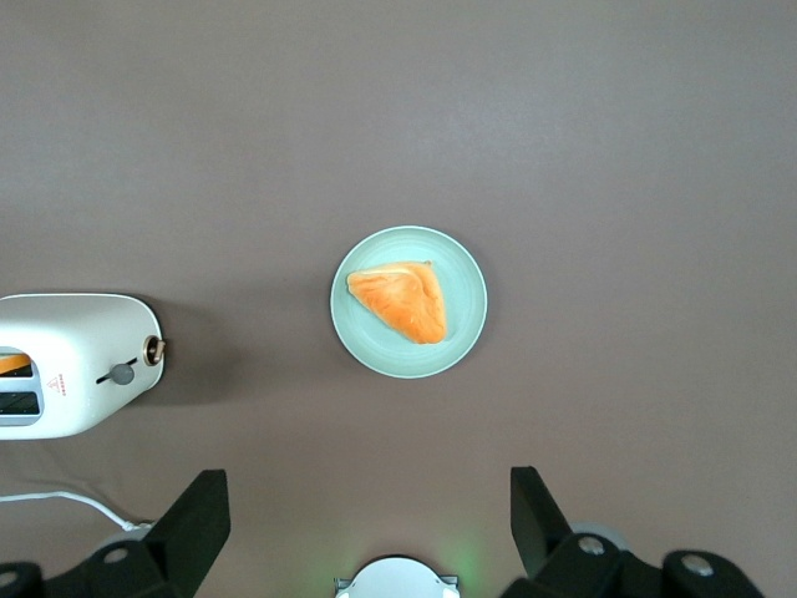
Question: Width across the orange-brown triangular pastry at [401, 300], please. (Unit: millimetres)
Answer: Close to 98 millimetres.

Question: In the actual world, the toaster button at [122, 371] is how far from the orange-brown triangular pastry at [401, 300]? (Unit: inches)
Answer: I get 12.6 inches.

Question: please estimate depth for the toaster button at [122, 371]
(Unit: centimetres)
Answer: Close to 51.8 centimetres.

